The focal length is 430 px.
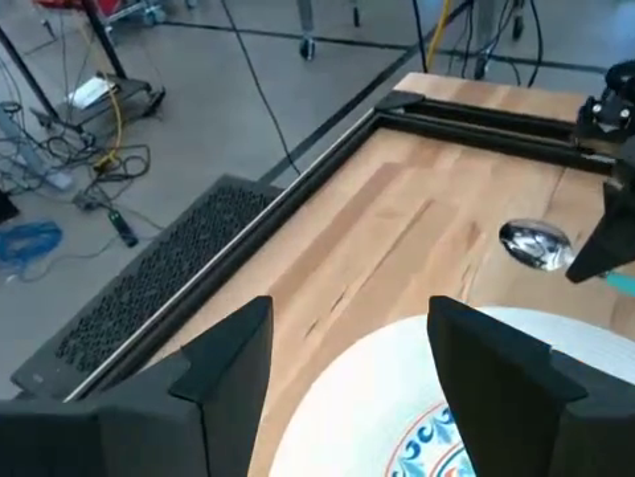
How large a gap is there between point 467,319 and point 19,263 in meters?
2.26

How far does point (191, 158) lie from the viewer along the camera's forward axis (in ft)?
7.71

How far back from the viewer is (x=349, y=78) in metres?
2.76

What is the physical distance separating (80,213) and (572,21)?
3262 millimetres

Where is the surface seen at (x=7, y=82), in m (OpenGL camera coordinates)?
(-1.748, 0.876, -2.380)

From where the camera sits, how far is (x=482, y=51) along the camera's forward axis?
251.4 centimetres

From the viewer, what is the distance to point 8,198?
2.23 metres

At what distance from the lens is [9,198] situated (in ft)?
7.42

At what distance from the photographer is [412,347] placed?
1.313 feet

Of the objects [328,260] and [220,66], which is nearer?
[328,260]

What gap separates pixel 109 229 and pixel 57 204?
0.45 metres

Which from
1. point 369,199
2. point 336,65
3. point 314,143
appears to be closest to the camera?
point 369,199

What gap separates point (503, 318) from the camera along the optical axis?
1.332ft

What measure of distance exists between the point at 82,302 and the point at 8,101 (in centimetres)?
145.1

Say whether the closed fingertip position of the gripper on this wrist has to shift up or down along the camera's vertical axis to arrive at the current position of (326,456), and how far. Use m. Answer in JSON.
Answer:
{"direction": "down", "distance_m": 0.155}

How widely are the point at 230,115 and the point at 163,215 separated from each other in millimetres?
919

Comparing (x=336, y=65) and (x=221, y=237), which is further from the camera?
(x=336, y=65)

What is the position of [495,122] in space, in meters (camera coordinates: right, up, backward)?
(0.271, 0.176, -0.652)

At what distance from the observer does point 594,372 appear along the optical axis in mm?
66

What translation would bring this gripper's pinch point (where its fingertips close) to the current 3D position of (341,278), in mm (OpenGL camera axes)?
(18, -25, -370)

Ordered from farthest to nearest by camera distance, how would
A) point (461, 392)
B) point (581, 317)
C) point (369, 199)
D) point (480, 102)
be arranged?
point (480, 102)
point (369, 199)
point (581, 317)
point (461, 392)

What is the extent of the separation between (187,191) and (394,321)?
73.50 inches

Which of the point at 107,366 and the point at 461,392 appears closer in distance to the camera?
the point at 461,392

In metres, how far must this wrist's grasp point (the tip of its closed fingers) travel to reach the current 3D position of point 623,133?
0.32

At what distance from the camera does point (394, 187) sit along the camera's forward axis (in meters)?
0.59

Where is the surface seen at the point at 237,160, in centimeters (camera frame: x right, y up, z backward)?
(-41.9, 40.5, -224.5)

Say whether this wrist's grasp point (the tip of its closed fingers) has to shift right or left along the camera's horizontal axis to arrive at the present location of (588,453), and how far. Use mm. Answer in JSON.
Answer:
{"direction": "right", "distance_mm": 25}
